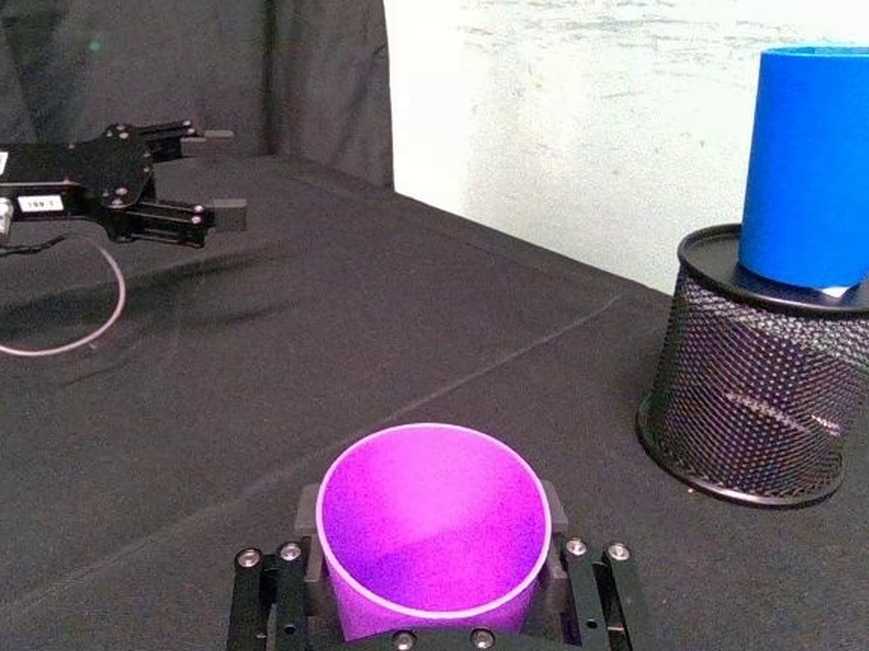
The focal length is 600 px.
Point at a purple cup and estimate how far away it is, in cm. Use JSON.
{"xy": [434, 512], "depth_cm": 17.0}
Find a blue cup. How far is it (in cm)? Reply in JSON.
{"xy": [806, 198], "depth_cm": 21.2}
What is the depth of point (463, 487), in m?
0.166
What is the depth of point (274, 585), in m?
0.139
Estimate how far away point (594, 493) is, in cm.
26.6
